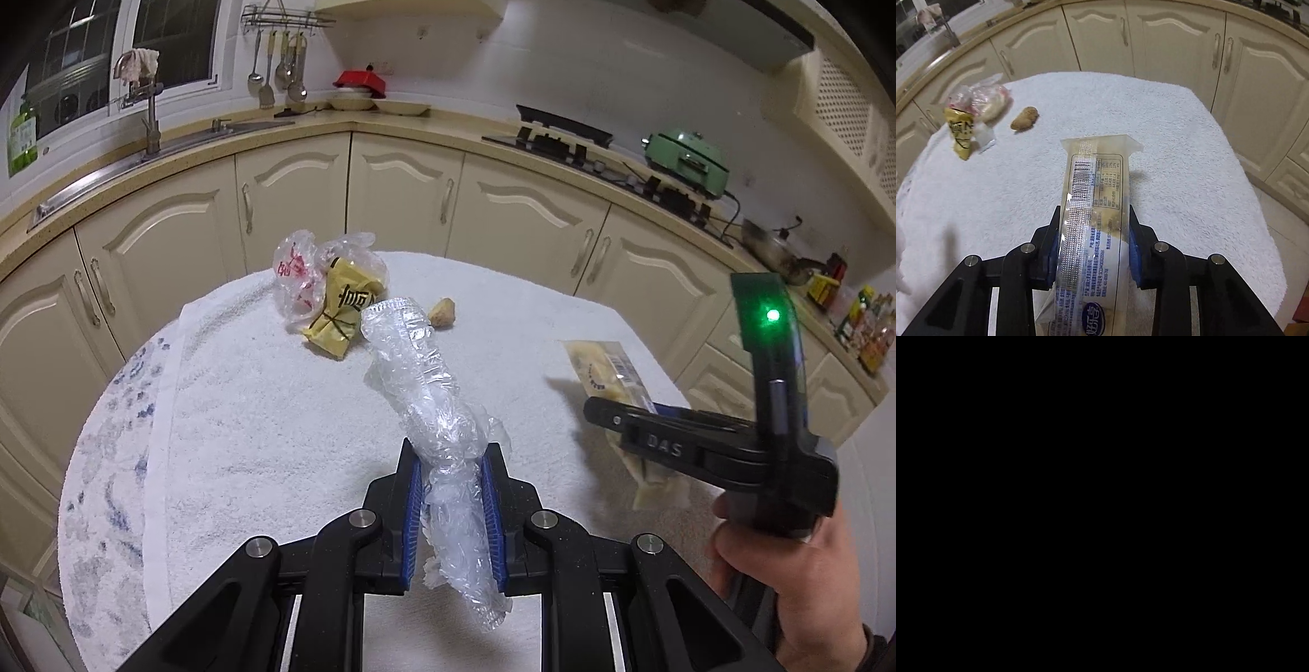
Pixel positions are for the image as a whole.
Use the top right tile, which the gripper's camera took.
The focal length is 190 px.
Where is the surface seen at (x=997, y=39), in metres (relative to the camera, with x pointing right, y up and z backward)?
(-0.457, 0.564, -0.613)

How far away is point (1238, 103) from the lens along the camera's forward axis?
0.584 m

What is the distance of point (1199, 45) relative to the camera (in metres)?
0.522

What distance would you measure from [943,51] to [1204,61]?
140.0cm

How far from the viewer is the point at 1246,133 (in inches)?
25.45

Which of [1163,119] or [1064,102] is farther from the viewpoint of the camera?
[1064,102]

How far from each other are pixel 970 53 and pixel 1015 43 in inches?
8.78

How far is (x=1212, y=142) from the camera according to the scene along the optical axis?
6.07 inches

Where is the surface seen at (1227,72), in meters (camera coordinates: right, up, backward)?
(0.458, 0.335, -0.528)

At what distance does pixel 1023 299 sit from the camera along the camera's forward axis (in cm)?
5.0

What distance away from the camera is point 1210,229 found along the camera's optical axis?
11.9cm

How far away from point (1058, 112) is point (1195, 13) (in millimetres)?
610

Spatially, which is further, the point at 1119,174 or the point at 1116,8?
the point at 1116,8

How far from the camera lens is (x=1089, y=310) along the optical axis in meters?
0.071

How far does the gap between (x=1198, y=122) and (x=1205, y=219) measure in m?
0.095

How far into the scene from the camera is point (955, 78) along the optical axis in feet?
1.860

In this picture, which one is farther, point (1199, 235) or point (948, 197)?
point (948, 197)
